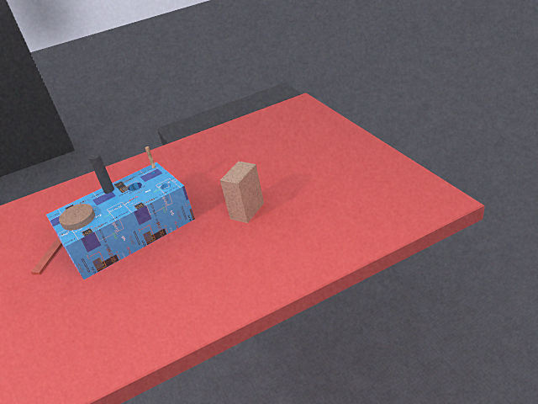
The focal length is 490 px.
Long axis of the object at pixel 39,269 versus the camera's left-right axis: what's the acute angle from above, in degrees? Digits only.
79
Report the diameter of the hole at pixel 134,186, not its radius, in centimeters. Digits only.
2.3
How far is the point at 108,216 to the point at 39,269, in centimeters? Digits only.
14.7
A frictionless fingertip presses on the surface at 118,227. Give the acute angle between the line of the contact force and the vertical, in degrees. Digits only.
90
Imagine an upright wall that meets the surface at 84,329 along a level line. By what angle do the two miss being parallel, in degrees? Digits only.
90
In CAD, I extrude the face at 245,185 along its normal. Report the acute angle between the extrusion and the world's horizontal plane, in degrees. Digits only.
0
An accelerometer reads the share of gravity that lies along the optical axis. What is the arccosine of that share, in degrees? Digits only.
54
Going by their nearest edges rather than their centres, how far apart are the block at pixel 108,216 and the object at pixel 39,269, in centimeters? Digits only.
0.5
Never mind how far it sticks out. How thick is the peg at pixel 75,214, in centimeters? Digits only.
5.1
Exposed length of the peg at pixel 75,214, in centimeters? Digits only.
1.1
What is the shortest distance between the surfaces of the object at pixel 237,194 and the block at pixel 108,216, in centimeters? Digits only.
6.2
